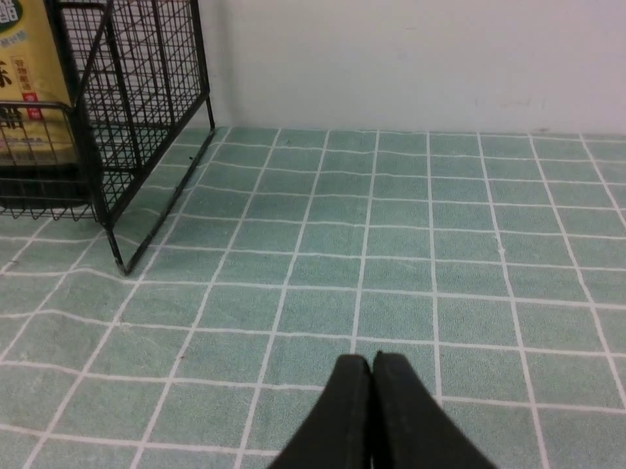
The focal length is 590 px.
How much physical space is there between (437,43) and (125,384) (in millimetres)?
377

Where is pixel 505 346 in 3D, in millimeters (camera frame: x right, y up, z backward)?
(108, -63, -327)

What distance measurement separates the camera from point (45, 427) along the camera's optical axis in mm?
303

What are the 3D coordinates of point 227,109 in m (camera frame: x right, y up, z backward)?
(-0.082, 0.121, -0.579)

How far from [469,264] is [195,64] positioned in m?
0.307

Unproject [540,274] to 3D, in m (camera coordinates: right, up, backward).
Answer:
(0.148, -0.026, -0.376)

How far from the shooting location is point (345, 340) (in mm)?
338

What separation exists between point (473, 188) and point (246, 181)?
18.6cm

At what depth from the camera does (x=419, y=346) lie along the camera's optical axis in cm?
33.0

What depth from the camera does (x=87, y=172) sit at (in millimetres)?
360

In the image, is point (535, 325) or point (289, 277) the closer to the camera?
point (535, 325)

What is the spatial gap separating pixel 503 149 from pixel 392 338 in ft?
0.863

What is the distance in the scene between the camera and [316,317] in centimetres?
35.6

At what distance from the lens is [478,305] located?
1.166ft

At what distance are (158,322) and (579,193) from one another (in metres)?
0.328

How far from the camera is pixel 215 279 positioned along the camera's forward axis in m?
0.392

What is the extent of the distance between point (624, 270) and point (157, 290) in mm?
303

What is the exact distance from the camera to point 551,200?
448 millimetres

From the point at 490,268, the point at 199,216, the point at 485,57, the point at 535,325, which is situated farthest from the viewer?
the point at 485,57

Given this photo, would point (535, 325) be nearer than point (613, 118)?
Yes

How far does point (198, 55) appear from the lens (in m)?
0.535

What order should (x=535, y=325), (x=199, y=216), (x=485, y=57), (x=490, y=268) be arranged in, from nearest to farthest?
(x=535, y=325) → (x=490, y=268) → (x=199, y=216) → (x=485, y=57)
